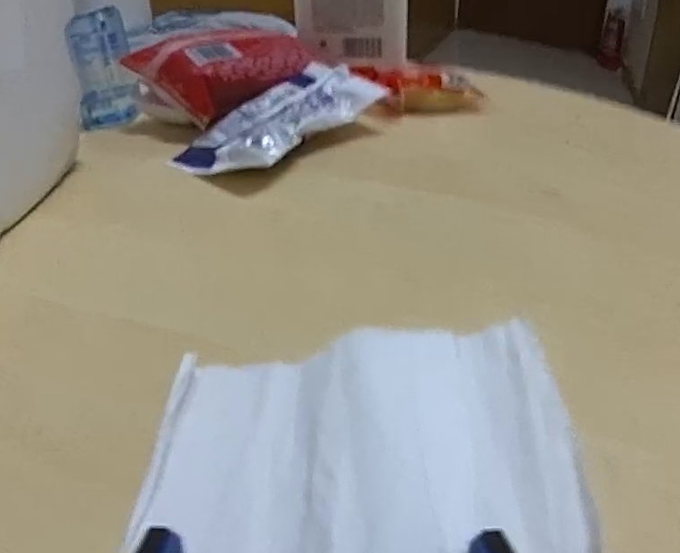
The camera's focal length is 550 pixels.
[request] Let me know the depth of the spot at column 307, row 548. In inches, please.
[reply] 4.9 in
[request] Need depth of the small orange packet @ column 430, row 89 from the camera. In inches, please.
[reply] 13.2 in
[request] Can you see whether the red packet @ column 217, row 67 or the spot at column 197, row 381 is farther from the camera?
[reply] The red packet @ column 217, row 67
[request] Distance of the small blue bottle @ column 96, row 49 from the lens, in inches?
[reply] 13.1 in
[request] Checking: how far is the silver-and-blue packet @ column 279, row 120 from my camera right now, in inches?
[reply] 11.4 in
